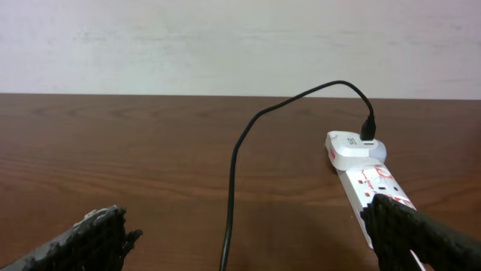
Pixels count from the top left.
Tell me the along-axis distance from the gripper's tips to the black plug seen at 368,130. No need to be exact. 23 cm
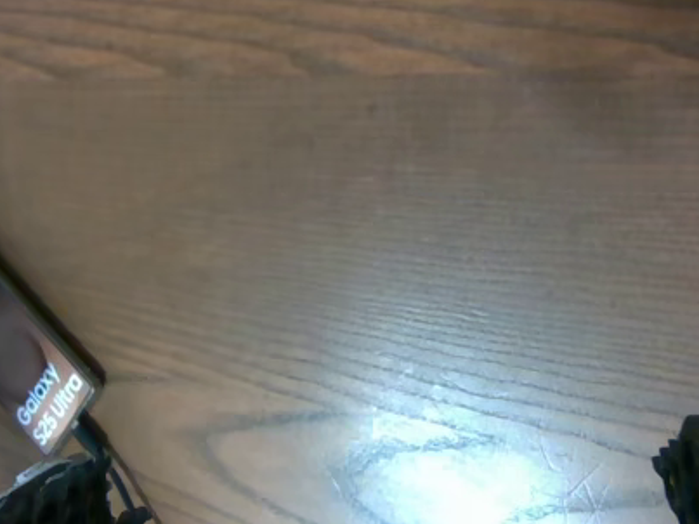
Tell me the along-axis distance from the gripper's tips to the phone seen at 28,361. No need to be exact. 25 cm
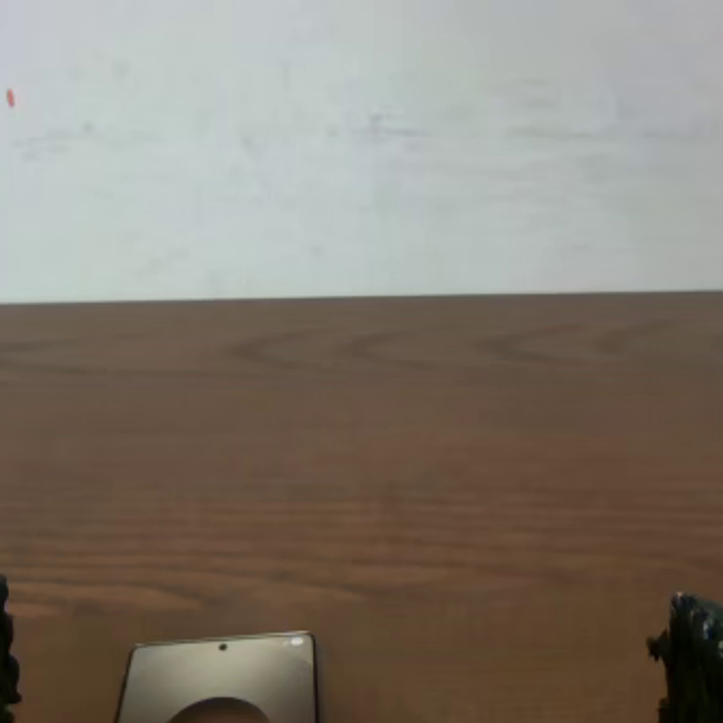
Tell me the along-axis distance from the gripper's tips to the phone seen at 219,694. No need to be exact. 12 cm
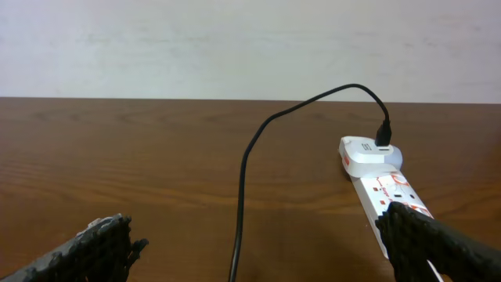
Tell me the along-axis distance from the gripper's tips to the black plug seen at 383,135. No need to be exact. 23 cm
